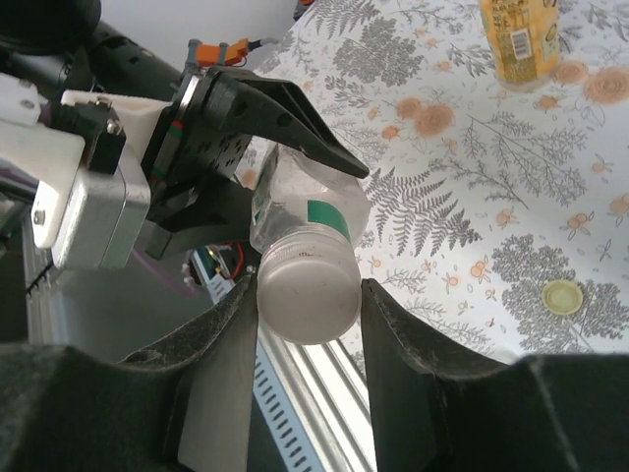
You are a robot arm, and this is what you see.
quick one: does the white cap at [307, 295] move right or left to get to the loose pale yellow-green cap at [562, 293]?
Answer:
Right.
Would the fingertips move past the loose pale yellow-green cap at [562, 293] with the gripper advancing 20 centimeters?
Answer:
Yes.
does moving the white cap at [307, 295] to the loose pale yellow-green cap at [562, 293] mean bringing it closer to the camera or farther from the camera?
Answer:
Farther.
